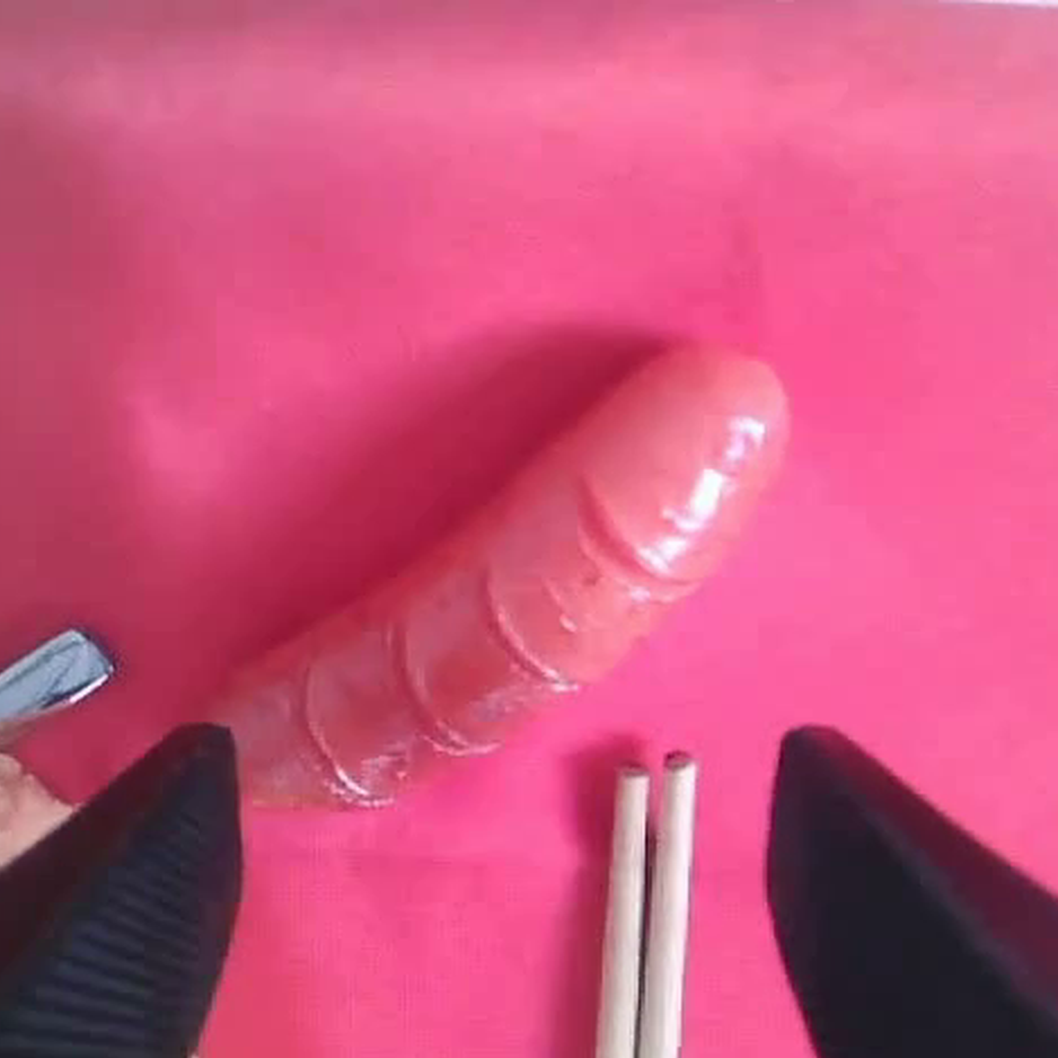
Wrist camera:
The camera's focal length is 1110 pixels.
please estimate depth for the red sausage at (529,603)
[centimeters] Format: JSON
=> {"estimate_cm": 14}
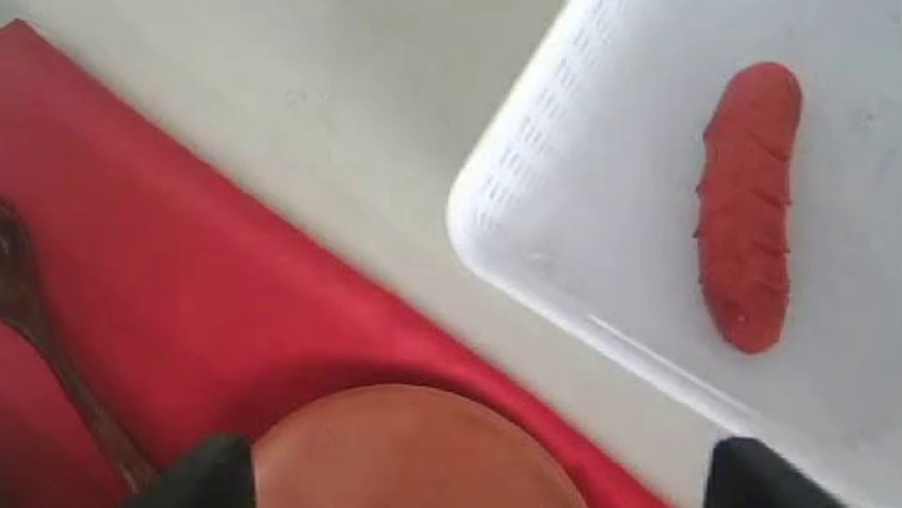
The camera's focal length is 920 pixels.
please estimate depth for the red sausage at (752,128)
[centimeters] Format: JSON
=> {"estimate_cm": 30}
